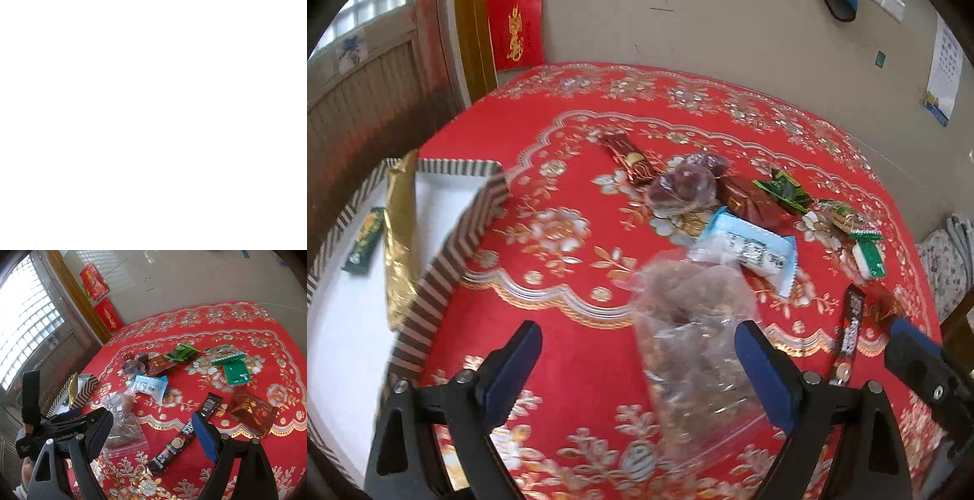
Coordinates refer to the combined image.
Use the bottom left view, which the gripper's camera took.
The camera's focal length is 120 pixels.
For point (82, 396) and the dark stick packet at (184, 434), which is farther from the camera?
Point (82, 396).

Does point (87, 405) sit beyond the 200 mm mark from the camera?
Yes.

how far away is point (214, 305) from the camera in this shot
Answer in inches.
16.0 in.

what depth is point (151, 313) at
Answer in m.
0.618 m.

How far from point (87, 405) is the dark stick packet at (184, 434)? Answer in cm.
28.7 cm.

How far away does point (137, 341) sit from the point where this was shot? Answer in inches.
17.2 in.

